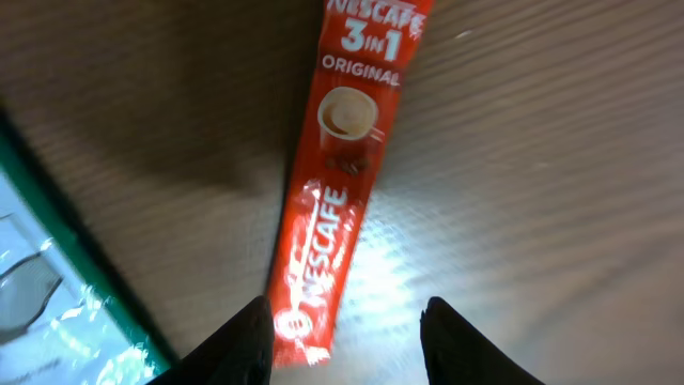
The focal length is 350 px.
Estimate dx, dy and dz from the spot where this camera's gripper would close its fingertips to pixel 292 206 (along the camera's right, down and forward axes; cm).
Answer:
(-1.7, -2.9, 2.7)

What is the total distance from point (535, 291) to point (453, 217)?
55 mm

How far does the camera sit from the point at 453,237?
0.141m

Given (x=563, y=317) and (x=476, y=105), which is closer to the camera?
(x=476, y=105)

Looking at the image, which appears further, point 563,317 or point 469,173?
point 563,317

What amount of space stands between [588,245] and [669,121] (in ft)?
0.185

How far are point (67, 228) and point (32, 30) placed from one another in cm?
6.3

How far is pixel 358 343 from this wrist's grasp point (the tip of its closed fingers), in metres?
0.067

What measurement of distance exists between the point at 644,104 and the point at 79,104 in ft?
0.662

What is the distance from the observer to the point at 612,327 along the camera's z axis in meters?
0.163

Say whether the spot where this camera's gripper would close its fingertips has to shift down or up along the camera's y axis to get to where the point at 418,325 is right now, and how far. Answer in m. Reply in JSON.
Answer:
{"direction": "down", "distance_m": 0.025}

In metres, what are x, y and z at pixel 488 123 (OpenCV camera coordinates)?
(0.053, -0.026, 0.127)

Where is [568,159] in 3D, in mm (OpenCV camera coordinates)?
(87, -13, 134)

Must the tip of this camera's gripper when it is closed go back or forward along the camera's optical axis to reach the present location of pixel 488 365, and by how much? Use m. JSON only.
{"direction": "back", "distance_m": 0.035}

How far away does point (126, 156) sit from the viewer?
0.394ft

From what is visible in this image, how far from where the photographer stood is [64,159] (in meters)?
0.118

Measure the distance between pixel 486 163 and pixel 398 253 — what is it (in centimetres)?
4.9

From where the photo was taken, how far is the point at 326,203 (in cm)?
12.0

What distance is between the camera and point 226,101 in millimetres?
117

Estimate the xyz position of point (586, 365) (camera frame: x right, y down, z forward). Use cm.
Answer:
(11.9, 8.5, 16.9)

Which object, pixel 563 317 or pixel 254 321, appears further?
pixel 563 317

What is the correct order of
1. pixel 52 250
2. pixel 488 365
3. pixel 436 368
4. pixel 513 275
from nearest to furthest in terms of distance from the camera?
pixel 488 365 → pixel 436 368 → pixel 52 250 → pixel 513 275

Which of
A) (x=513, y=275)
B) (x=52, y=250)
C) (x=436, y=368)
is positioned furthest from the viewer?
(x=513, y=275)

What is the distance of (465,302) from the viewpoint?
0.151 m

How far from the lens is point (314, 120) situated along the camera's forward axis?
11.2 cm

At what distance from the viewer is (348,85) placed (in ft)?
0.351

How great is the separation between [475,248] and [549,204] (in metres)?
0.035
